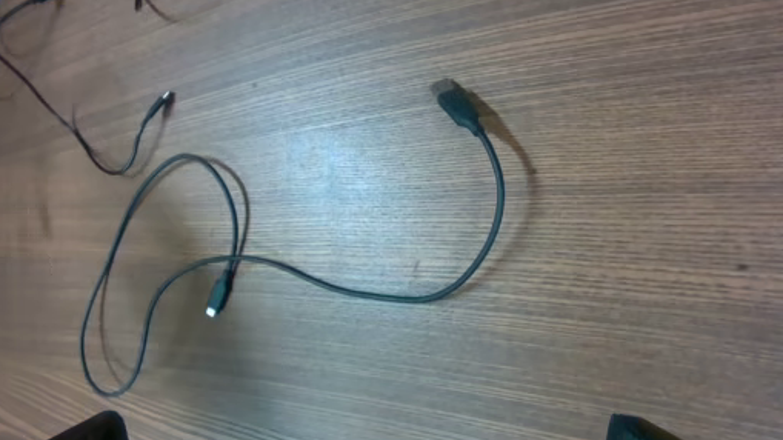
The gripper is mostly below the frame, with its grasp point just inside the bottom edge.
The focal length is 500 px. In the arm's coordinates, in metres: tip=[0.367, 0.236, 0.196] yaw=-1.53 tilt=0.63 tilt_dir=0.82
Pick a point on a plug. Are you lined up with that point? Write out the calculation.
Plug: pixel (449, 93)
Where the gripper would land if it went straight down: (547, 321)
Gap right in the image ≈ -0.057 m
Gap up in the image ≈ 0.134 m
Image right, in the arm's axes = (cos(yaw), sin(yaw)) = (cos(-1.53), sin(-1.53)) = (0.041, -0.999)
Image up, in the arm's axes = (-sin(yaw), cos(yaw)) = (0.999, 0.041)
Move = gap right * image right + gap up * image up = -0.057 * (0.041, -0.999) + 0.134 * (0.999, 0.041) = (0.132, 0.062) m
Goal = tip + move = (0.367, 0.236) + (0.132, 0.062) = (0.499, 0.298) m
Length of the move = sqrt(0.132^2 + 0.062^2) = 0.146 m
Lined up (within 0.02 m)? 0.146 >= 0.02, so no
